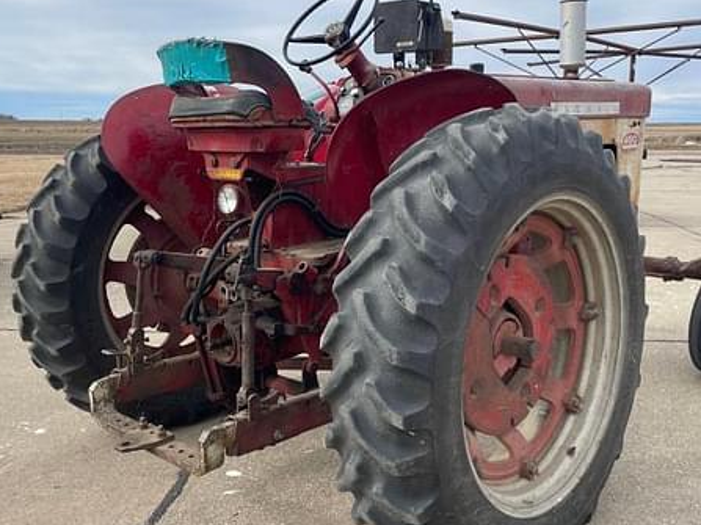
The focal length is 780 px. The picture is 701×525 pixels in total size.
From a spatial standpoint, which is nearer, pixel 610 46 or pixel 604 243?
pixel 604 243

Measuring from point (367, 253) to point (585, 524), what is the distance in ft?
4.49

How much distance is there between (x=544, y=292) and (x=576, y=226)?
246mm

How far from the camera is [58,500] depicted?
304 centimetres

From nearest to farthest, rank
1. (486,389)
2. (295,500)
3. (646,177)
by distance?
1. (486,389)
2. (295,500)
3. (646,177)

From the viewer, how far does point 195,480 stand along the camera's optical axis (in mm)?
3188

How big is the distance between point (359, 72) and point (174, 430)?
5.99 feet

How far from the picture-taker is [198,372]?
3.13 meters

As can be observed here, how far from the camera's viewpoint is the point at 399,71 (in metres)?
4.06

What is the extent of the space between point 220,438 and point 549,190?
1.22 m

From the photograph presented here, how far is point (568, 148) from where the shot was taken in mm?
2305

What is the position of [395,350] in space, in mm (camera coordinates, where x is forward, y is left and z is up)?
(1914, -113, -216)

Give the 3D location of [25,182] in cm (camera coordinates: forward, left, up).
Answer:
(1799, 739, 183)

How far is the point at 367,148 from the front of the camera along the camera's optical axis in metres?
2.74

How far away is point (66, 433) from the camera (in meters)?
3.71

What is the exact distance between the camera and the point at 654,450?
10.9 ft

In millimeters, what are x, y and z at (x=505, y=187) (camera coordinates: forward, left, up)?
(2112, -425, 206)

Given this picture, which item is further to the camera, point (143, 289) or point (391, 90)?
point (143, 289)

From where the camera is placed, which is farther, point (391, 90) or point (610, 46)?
point (610, 46)

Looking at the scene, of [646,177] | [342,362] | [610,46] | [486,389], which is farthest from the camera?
[646,177]

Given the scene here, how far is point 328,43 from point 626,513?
217 cm

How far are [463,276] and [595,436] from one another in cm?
100

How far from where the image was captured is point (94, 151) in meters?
3.31
